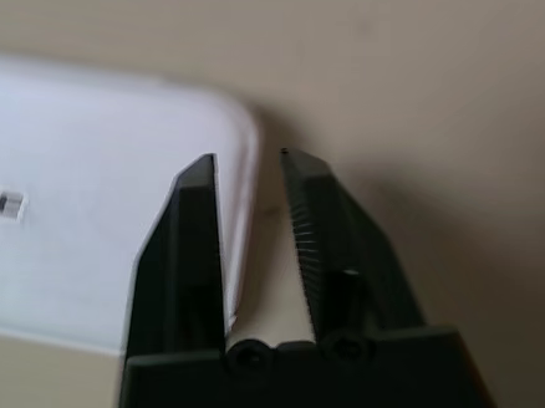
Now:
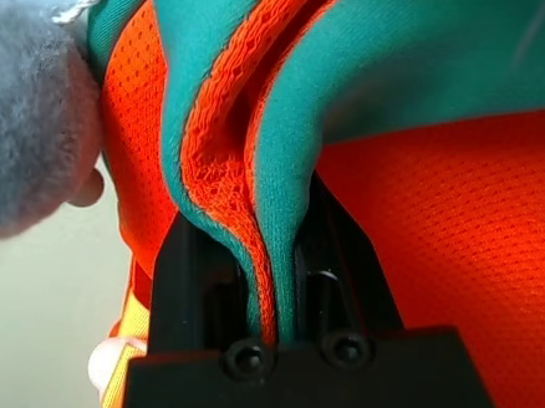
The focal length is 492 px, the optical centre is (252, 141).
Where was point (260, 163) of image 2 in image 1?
out of view
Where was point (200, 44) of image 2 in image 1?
out of view
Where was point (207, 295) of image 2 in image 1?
on the gripper
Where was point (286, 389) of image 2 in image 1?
on the gripper
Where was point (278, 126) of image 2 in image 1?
out of view
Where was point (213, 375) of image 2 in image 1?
on the gripper
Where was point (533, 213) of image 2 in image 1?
out of view
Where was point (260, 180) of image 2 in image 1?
out of view
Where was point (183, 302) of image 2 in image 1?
on the gripper
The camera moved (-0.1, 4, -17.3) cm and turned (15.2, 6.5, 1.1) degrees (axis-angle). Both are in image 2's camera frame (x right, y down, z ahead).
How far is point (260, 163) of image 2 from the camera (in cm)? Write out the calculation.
Match in image 1: out of view, so can't triangulate
Depth ≈ 8.3 cm
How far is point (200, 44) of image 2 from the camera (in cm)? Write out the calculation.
Match in image 1: out of view, so can't triangulate
Depth ≈ 7.9 cm
